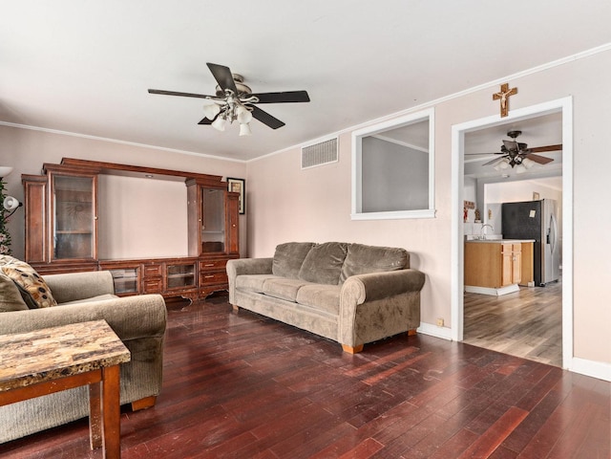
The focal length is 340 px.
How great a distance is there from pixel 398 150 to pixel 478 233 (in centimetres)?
336

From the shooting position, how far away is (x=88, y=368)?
1.16 m

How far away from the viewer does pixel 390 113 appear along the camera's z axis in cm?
396

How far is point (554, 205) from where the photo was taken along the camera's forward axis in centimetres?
748

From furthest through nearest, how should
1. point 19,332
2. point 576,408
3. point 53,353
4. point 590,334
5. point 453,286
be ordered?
point 453,286 > point 590,334 > point 576,408 > point 19,332 > point 53,353

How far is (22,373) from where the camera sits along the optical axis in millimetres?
1063

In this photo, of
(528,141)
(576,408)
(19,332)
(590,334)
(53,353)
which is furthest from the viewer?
(528,141)

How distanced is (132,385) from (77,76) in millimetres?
2691

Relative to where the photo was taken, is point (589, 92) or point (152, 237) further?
point (152, 237)

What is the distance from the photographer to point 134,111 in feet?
12.7

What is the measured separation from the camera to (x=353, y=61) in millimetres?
2762

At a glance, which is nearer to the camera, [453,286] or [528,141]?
[453,286]

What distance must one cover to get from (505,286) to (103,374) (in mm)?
6310

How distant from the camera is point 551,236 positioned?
7145 millimetres

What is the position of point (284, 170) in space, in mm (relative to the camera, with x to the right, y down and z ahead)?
(-345, -986, 5684)

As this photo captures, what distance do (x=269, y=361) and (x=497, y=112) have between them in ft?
9.97

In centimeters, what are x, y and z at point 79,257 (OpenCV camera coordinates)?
(-297, 37, 445)

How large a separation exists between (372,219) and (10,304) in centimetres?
348

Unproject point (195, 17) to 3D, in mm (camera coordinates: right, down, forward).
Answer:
(-715, -1371, 2193)

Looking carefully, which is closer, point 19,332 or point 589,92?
point 19,332

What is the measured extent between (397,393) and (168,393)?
1.57 meters

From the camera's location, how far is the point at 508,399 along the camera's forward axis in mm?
2223

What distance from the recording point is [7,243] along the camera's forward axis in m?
3.82
